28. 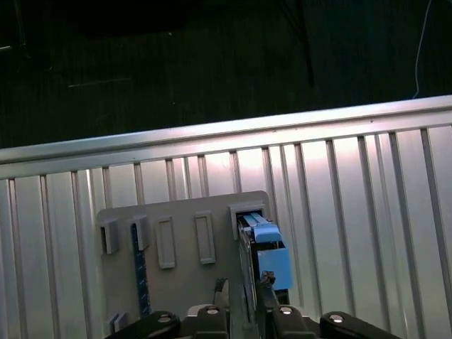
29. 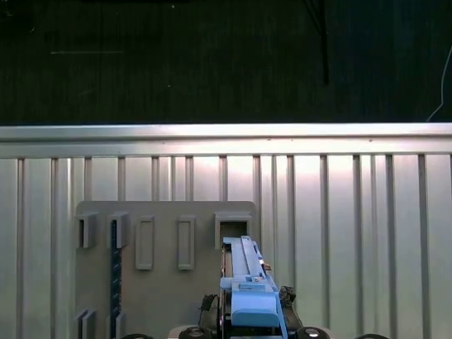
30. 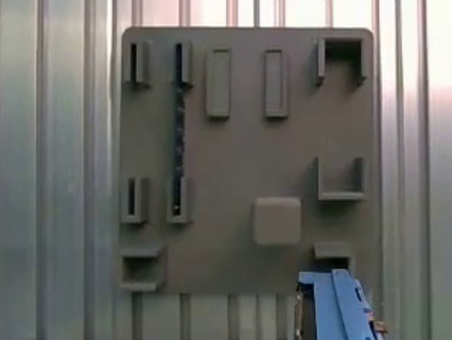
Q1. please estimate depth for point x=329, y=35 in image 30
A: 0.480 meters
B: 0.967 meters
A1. A

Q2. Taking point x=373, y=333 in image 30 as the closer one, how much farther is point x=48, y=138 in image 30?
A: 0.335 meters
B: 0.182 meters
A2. A

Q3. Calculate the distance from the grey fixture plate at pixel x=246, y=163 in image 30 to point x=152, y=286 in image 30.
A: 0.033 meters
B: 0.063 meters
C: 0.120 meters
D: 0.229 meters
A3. C

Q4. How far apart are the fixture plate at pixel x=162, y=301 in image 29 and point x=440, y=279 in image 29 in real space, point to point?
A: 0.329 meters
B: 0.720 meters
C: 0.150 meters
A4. A

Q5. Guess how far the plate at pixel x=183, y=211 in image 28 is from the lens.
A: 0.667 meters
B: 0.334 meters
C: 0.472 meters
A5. B

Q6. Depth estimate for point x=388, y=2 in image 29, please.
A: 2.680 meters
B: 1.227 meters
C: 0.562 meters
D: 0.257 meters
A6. B

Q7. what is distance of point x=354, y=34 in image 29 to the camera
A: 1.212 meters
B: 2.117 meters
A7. A

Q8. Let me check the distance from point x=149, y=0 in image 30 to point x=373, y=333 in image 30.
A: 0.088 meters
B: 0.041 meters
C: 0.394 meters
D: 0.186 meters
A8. C

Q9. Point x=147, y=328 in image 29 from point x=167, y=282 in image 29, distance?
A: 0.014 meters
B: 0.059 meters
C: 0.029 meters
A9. B

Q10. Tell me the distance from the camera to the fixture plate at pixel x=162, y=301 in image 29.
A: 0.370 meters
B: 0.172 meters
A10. A

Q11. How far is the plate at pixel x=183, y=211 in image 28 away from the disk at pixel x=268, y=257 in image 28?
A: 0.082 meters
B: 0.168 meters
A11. B

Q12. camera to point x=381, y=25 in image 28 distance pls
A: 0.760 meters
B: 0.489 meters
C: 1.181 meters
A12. C

